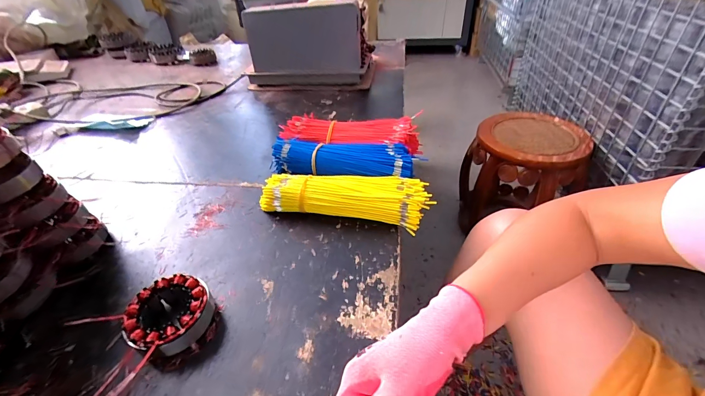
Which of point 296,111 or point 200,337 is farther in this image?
point 296,111

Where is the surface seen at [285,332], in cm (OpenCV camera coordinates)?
(-7.5, 15.0, 36.4)

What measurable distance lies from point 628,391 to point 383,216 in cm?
32.9

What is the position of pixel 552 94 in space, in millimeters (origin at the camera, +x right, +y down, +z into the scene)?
(746, -386, 1224)

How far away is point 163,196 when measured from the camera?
0.569 meters

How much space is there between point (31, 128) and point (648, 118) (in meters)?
1.465

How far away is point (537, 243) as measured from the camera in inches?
12.01

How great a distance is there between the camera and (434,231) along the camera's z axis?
1.190m

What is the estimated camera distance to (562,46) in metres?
1.122

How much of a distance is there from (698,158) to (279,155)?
923 mm

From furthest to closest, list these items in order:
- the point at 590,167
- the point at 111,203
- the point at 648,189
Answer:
the point at 590,167, the point at 111,203, the point at 648,189

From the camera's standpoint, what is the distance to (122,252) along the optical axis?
48.0cm

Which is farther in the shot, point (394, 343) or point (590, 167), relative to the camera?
point (590, 167)

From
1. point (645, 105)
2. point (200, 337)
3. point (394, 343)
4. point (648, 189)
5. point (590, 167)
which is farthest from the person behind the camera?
point (590, 167)

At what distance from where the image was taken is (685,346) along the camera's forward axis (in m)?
0.861

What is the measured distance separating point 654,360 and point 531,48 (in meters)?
1.416

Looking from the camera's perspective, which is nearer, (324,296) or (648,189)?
(648,189)

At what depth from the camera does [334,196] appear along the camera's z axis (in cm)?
47.7

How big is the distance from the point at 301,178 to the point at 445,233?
82.3 centimetres

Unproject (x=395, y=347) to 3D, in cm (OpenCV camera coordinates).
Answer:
(3.2, 11.2, 24.6)

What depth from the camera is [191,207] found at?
541 mm

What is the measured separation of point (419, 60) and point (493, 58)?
0.572 m

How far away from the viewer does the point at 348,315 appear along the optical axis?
374 millimetres
